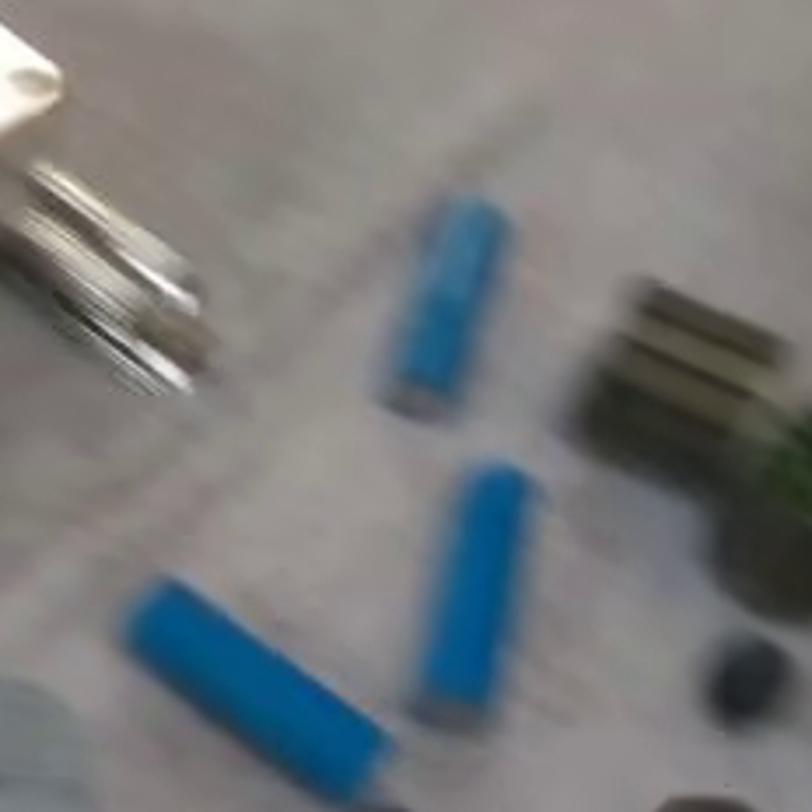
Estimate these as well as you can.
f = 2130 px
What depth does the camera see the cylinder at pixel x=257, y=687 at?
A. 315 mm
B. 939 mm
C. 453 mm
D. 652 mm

C

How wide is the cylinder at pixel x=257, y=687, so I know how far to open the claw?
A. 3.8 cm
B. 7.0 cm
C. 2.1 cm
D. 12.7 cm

C

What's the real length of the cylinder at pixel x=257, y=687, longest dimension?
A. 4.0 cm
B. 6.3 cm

B

